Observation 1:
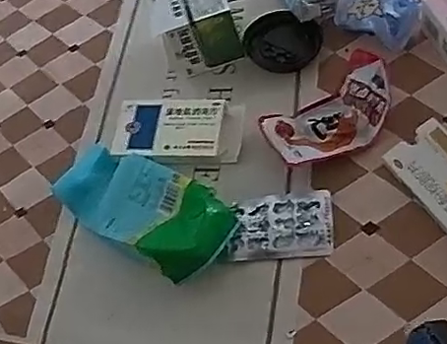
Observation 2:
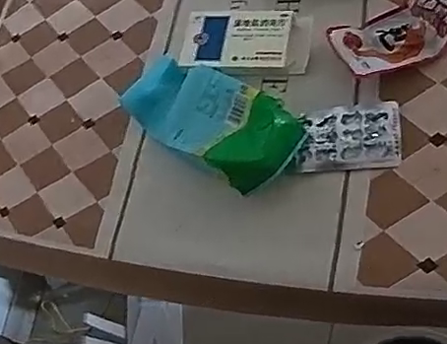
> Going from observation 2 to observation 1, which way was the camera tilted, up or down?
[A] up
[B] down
A
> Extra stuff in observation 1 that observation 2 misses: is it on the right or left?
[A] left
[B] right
B
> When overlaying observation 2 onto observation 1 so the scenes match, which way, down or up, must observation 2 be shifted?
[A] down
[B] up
A
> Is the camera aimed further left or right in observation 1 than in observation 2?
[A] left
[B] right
B
